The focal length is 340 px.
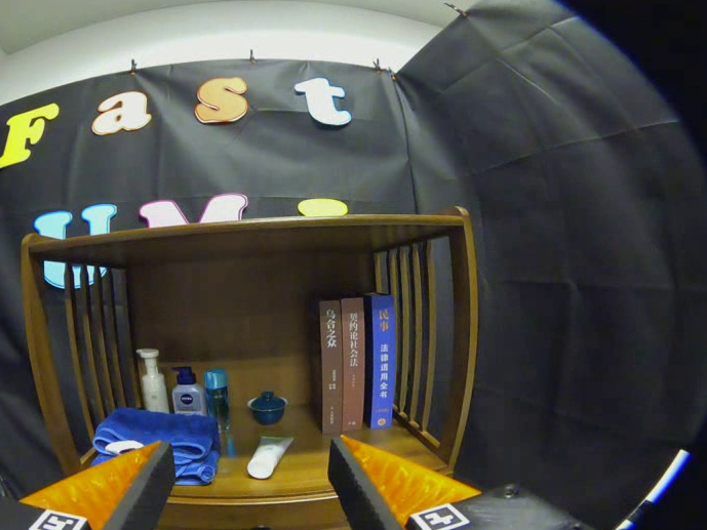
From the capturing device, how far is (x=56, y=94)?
2.754 feet

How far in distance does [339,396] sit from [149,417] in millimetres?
320

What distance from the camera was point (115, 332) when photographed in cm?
49.5

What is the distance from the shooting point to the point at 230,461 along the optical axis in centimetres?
39.1

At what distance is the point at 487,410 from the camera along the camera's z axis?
95.3 centimetres

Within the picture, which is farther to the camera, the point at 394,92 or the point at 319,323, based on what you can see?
the point at 394,92

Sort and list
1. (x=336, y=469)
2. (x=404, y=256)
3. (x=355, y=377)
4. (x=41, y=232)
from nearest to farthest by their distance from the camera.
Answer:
(x=336, y=469) → (x=355, y=377) → (x=404, y=256) → (x=41, y=232)

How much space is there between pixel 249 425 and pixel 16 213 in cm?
117.9

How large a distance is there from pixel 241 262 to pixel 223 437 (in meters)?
0.40

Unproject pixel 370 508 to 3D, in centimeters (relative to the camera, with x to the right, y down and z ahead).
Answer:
(1.3, 8.3, 7.7)

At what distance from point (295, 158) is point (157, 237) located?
0.89 meters

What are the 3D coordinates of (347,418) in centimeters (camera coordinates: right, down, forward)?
(0.5, 30.4, 53.4)

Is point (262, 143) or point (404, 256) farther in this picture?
point (262, 143)

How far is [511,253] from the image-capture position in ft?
3.27

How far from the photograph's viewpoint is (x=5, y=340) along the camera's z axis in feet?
2.16

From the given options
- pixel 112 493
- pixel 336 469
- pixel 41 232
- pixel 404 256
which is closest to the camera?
pixel 112 493

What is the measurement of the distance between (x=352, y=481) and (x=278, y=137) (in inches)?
48.22

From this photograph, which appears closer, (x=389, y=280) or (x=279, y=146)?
(x=389, y=280)

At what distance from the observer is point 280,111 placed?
115.2cm

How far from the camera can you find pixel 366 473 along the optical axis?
0.327 ft

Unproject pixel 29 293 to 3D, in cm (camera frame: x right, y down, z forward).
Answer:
(-37.7, 2.6, 25.9)

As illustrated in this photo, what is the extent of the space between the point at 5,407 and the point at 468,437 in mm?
1709

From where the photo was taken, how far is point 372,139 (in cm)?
124.8
